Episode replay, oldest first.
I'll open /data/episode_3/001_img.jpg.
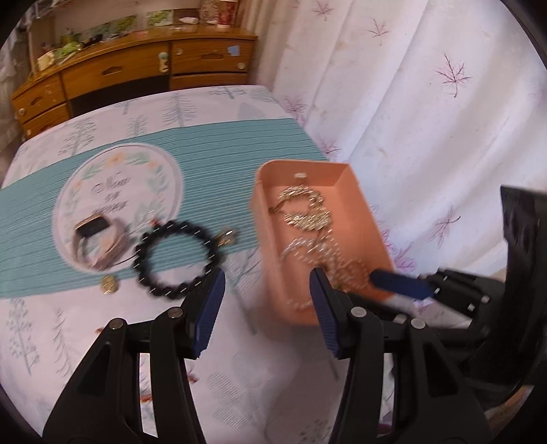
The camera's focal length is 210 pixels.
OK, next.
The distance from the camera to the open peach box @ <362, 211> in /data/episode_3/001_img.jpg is 9 inches.
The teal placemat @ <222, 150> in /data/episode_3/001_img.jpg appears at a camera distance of 12 inches.
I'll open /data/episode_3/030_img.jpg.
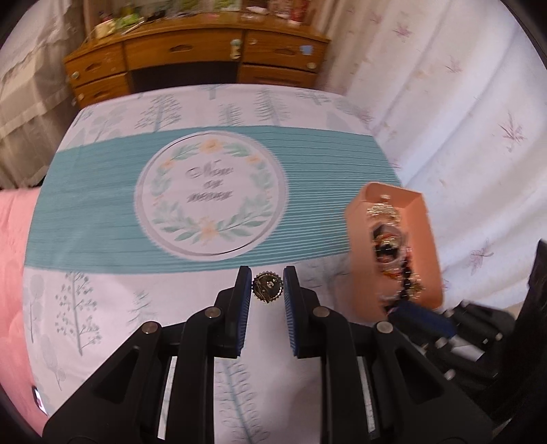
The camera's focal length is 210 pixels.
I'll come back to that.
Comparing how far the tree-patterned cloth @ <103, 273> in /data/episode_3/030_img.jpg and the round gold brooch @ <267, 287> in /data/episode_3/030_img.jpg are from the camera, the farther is the tree-patterned cloth.
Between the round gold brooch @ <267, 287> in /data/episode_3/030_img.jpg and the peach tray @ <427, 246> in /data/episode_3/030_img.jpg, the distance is 10 inches.
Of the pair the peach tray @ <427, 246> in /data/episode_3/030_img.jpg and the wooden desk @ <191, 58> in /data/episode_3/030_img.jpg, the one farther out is the wooden desk.
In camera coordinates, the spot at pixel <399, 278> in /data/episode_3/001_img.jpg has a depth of 6 inches.
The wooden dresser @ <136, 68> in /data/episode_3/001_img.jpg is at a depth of 21 inches.
